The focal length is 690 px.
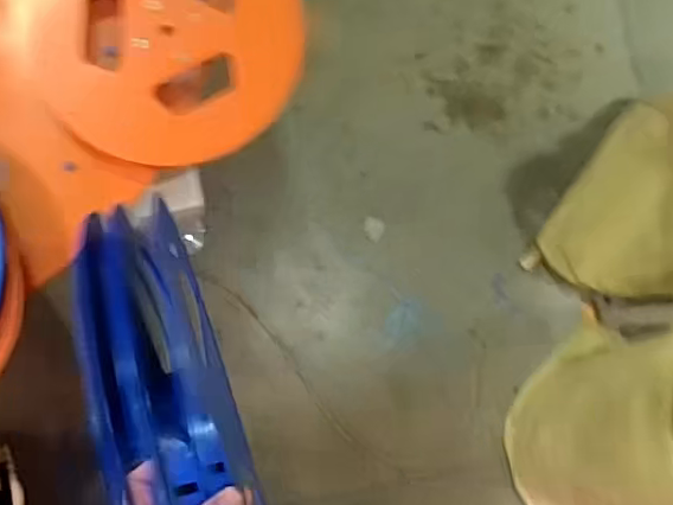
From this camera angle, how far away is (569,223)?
127.1 cm

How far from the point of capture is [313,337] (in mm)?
1205

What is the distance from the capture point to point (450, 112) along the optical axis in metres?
1.27

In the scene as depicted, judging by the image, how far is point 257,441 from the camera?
117.6 cm

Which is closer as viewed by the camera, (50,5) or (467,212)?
(50,5)

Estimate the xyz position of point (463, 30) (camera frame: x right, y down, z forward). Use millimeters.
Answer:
(209, -388, 1268)

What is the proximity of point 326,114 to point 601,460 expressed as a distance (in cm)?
67.0

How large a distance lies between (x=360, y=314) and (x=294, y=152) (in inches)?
12.02

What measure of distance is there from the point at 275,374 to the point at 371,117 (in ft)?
1.55

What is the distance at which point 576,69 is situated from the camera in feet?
4.27

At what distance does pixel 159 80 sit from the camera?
2.200ft

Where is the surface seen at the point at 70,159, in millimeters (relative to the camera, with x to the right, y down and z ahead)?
(-271, -96, 662)

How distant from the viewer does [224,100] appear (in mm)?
688

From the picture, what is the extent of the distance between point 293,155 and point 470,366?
1.565ft

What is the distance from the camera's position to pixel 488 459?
4.064ft

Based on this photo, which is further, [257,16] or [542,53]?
[542,53]

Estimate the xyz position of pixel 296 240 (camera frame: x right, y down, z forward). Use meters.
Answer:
(-0.075, -0.022, 1.194)

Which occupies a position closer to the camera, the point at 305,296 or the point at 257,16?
the point at 257,16

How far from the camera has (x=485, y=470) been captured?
1235mm

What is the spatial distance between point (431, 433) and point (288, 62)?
30.12 inches

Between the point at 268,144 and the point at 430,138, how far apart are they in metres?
0.29
